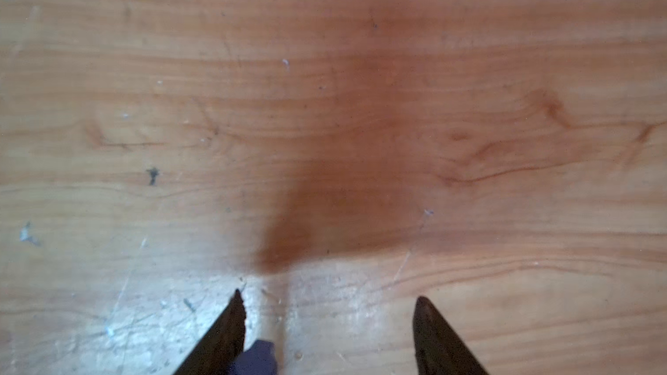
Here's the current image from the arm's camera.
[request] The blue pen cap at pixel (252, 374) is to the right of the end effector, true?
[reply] no
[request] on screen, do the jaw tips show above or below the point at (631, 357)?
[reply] above
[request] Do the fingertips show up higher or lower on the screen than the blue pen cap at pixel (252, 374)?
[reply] higher
